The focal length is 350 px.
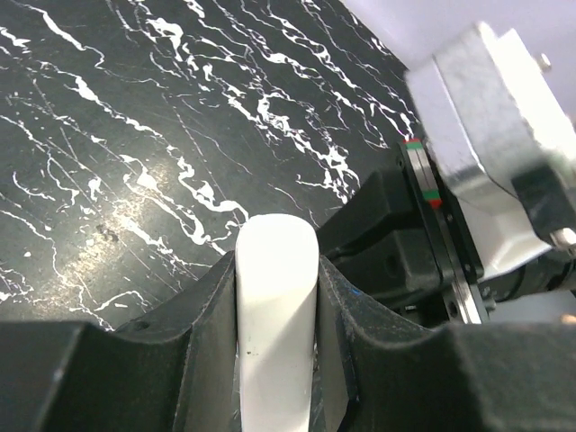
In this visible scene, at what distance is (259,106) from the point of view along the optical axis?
0.439 metres

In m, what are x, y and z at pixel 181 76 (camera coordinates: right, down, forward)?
(-0.115, -0.164, 0.402)

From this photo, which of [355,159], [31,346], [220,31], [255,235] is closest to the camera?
[31,346]

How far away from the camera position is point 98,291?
0.318m

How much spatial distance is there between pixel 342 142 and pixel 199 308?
43.2 cm

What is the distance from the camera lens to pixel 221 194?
0.391 m

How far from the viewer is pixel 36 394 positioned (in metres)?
0.031

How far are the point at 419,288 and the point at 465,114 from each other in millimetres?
64

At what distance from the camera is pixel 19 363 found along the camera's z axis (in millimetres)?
33

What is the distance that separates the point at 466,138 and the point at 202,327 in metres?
0.076

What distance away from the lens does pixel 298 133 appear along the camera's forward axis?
45.5 cm

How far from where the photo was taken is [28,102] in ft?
1.075

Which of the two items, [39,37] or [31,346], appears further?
[39,37]

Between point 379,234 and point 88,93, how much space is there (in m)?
0.341

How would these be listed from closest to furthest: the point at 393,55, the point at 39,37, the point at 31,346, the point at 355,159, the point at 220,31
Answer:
the point at 31,346 → the point at 39,37 → the point at 220,31 → the point at 355,159 → the point at 393,55

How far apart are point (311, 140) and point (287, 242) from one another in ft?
1.196

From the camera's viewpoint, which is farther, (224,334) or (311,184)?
(311,184)

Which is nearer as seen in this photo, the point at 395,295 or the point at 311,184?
the point at 395,295

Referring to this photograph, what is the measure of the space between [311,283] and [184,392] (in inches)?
2.38

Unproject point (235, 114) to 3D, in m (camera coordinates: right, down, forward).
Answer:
(-0.055, -0.124, 0.421)

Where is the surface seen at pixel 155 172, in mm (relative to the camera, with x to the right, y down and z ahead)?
(-131, -48, 365)

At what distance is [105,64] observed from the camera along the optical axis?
0.367 meters

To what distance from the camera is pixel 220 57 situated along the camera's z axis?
0.431 meters
